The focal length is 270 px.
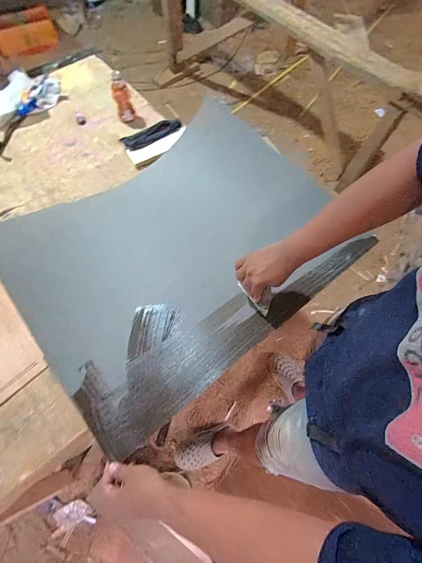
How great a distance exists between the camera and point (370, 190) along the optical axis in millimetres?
430

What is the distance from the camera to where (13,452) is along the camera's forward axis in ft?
1.810

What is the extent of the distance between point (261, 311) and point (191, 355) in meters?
0.190

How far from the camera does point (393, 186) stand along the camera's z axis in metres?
0.402

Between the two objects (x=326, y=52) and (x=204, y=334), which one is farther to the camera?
(x=326, y=52)

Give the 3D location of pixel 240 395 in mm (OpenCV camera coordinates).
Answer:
(142, 544, 1306)

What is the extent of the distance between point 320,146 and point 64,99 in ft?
5.658

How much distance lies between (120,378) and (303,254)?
45.2cm

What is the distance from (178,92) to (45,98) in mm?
1730

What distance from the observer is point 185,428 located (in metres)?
1.239

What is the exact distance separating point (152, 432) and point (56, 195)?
0.734 metres

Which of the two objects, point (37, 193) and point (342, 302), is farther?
point (342, 302)

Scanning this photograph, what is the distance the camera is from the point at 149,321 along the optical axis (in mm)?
642

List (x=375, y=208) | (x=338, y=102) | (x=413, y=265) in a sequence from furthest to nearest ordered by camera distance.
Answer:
(x=338, y=102) → (x=413, y=265) → (x=375, y=208)

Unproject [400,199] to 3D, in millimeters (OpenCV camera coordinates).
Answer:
(279, -121, 404)

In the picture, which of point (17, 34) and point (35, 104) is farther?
point (17, 34)

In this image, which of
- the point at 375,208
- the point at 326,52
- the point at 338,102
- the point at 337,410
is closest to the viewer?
the point at 375,208

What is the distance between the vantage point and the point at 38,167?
0.894m

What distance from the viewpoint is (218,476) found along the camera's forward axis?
116.6cm

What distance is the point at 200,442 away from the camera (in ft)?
3.871

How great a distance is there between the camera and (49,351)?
0.575 metres

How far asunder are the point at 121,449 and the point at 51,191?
2.477 feet

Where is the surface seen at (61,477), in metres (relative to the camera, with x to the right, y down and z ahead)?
(-0.609, 0.799, 1.118)
